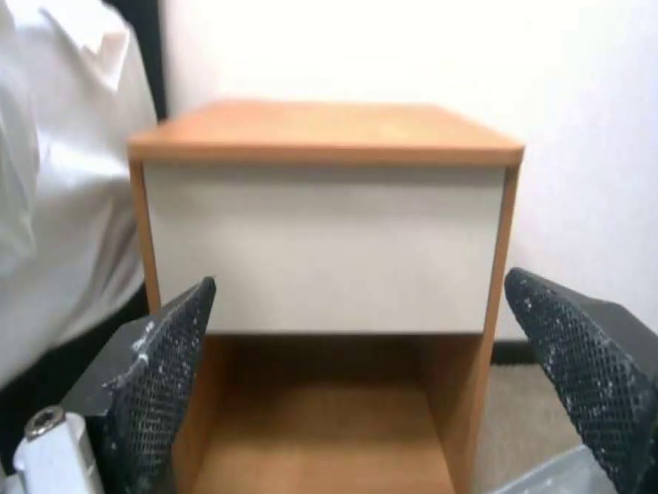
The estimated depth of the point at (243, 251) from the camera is 16 in.
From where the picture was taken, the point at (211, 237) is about 15 in away.
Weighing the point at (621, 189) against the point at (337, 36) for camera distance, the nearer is the point at (337, 36).
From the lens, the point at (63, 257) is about 14 in away.
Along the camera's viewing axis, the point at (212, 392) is 23 in out.
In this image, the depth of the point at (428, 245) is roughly 16 in.
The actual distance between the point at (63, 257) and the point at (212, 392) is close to 12 in.
